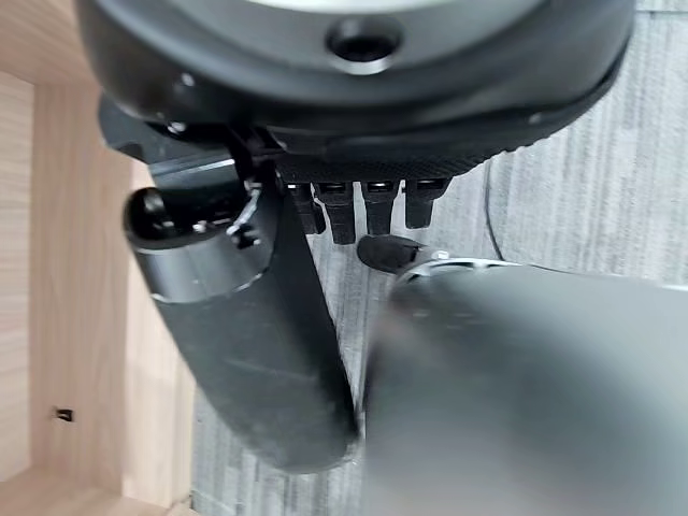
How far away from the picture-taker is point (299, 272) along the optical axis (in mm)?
73

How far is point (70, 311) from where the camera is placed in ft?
1.900

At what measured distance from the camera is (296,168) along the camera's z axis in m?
0.072

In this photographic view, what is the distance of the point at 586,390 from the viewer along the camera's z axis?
80 millimetres

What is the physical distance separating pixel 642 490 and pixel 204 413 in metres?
0.703

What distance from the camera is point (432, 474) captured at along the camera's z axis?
0.257ft

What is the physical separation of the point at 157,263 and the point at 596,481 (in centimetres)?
9.5

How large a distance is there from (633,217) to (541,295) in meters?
0.583

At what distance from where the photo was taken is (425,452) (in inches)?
3.22

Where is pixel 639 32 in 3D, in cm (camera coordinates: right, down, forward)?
(46.6, -37.1, 50.1)

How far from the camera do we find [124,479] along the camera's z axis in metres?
0.595

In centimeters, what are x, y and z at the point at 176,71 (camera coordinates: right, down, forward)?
(-2.3, -2.7, 4.5)

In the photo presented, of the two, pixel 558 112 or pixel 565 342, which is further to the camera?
pixel 565 342

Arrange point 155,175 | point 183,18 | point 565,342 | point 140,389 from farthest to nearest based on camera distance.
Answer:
1. point 140,389
2. point 565,342
3. point 155,175
4. point 183,18

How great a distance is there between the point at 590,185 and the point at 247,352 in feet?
2.086

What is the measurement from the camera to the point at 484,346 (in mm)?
97

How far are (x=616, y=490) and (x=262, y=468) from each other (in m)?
0.693

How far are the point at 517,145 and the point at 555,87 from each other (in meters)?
0.014

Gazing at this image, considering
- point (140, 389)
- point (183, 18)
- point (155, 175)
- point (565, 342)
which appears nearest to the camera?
point (183, 18)

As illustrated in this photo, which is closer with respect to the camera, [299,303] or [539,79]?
[539,79]

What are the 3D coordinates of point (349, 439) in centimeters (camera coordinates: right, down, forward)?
(0.2, 5.1, 9.9)

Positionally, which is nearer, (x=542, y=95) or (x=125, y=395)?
(x=542, y=95)

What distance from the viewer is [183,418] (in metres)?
0.607
